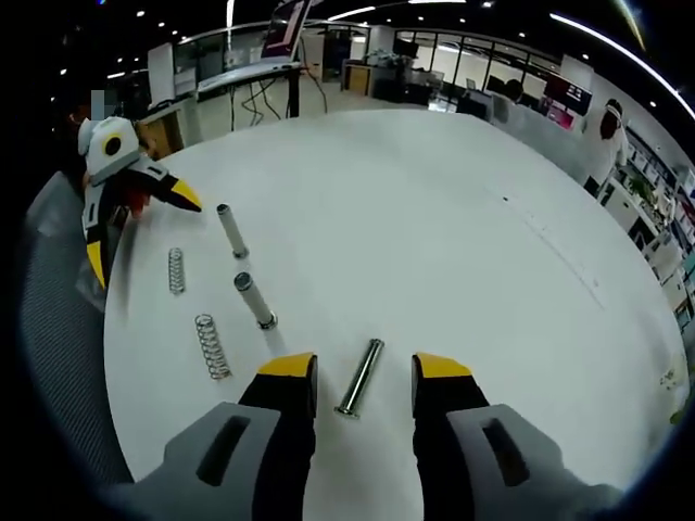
<question>Please estimate how far the surface at (397, 372) lies from the surface at (387, 116). [centimetres]</question>
<answer>63.6</answer>
<question>What's the depth to the surface at (437, 377) in centimetres?</question>
<answer>8.3</answer>
<question>What's the camera depth reading for the surface at (387, 116) in centimetres?</question>
<answer>56.0</answer>
